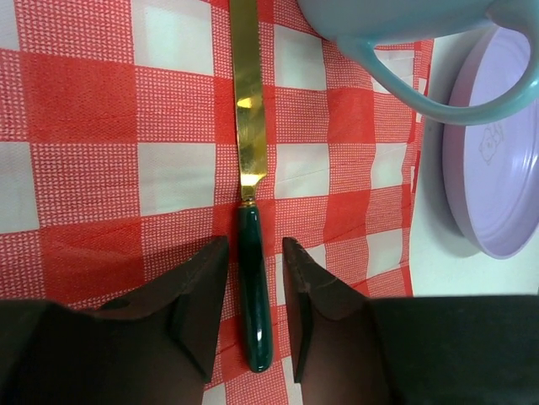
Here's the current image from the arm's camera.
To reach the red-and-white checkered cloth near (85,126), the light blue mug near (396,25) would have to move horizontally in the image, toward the left.
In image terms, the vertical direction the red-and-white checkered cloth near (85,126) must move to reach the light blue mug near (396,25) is up.
